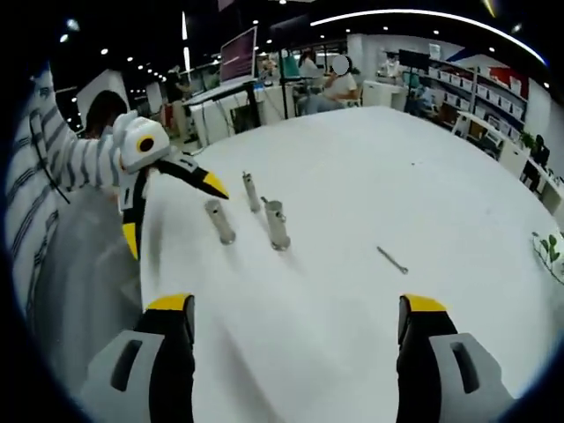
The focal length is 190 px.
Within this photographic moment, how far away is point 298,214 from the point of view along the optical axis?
0.901ft

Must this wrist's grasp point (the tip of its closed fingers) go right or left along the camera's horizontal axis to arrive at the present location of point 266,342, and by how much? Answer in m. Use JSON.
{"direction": "left", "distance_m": 0.028}

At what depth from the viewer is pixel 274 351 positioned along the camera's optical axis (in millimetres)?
144

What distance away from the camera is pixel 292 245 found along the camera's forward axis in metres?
0.235

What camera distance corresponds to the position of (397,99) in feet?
8.695

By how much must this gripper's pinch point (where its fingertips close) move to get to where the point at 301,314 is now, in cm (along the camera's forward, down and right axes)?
(4.5, 3.8, 0.7)

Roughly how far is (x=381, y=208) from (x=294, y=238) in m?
0.143

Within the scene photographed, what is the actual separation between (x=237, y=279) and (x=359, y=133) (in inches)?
20.35

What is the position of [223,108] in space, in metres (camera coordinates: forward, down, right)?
(1.686, -1.151, -0.729)

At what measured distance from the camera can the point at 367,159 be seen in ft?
1.249

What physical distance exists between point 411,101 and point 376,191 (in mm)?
3849

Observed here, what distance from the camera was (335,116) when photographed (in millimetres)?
648

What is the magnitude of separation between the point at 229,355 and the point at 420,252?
0.258 meters

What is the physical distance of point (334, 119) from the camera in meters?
0.624

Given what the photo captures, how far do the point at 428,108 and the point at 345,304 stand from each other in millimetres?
4364

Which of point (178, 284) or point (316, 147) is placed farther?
point (316, 147)

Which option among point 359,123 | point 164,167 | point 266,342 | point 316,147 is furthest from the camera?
point 359,123

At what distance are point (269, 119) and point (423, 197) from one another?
1959 millimetres

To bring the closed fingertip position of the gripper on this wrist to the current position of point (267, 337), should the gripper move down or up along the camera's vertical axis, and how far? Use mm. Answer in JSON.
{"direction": "down", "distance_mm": 58}

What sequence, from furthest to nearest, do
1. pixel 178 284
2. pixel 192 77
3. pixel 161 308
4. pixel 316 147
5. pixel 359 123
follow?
pixel 192 77 → pixel 359 123 → pixel 316 147 → pixel 178 284 → pixel 161 308

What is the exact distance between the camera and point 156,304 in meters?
0.075

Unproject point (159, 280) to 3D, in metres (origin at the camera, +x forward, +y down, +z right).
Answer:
(0.203, 0.092, -0.186)

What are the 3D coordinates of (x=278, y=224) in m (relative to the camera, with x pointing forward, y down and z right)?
(0.202, 0.010, -0.013)

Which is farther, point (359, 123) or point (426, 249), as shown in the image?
point (359, 123)

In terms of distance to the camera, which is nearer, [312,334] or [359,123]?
[312,334]

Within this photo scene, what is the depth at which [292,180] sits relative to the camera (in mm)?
340

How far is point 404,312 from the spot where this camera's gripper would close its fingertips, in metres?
0.075
